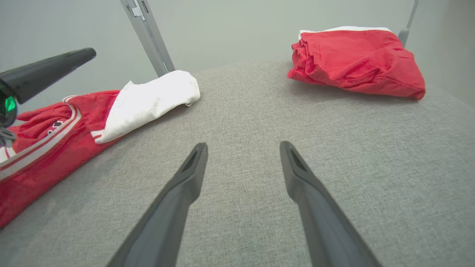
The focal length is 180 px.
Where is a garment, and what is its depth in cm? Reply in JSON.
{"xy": [73, 128], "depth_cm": 22.7}
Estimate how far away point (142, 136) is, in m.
0.246
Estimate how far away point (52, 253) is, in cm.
15.5
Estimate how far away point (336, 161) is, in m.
0.175
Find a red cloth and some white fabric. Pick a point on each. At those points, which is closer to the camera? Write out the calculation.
Red cloth: pixel (358, 61), depth ≈ 22.1 cm
White fabric: pixel (146, 100), depth ≈ 25.0 cm
Depths: 22.1 < 25.0
Closer to the camera: red cloth
